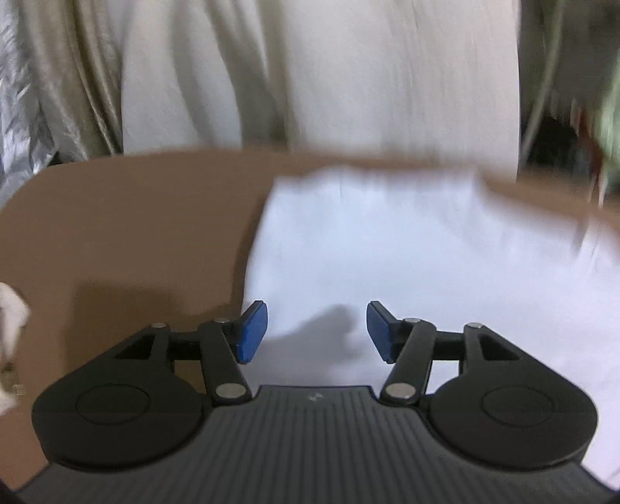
Does the gap between the lens and point x=379, y=132 exceed 90 cm? No.
Which one is more distant from the lens: point x=348, y=482 or point x=247, y=338? Point x=247, y=338.
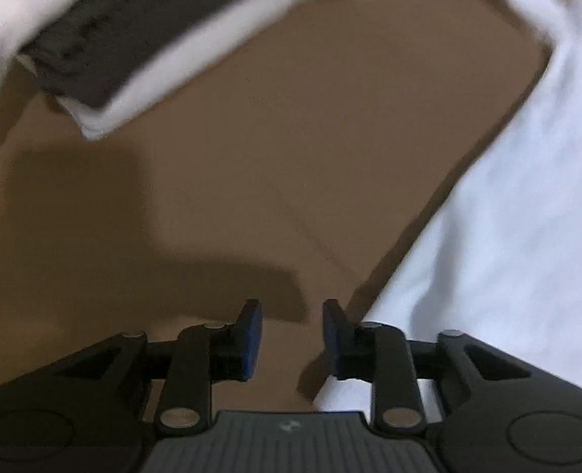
Does the gap between the lens and point x=548, y=389 exceed 10 cm? No.
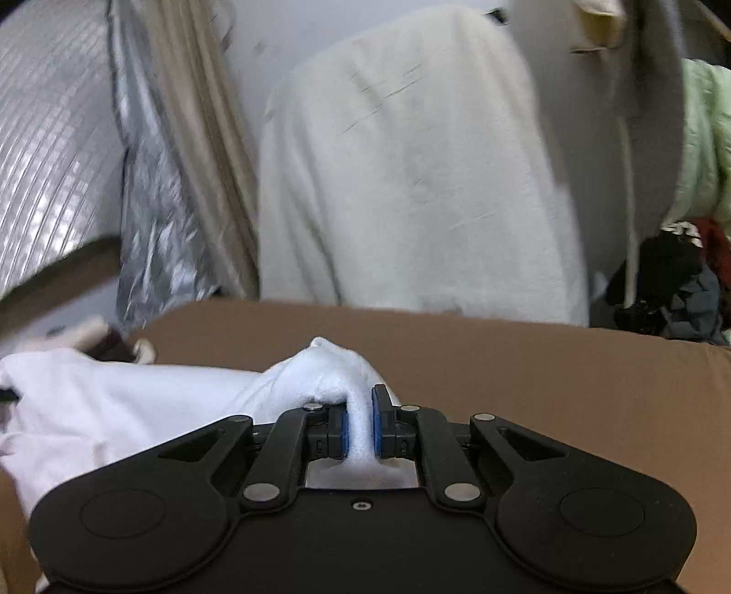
Does the gap between the lens and point x=248, y=221 exceed 200 cm? No.
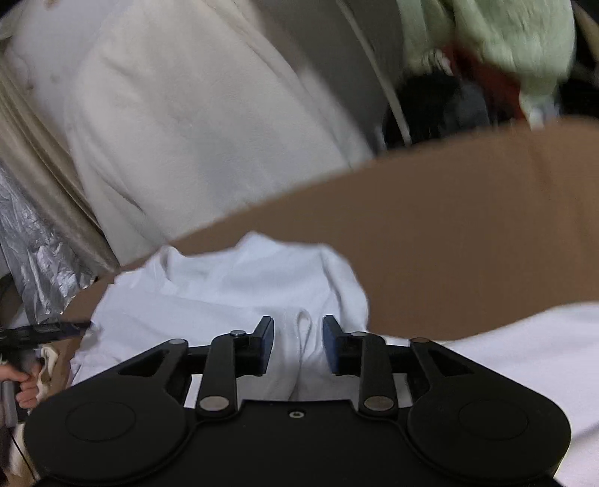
Does the gap between the lens and point x=476, y=331 exceed 5.4 cm? Yes.
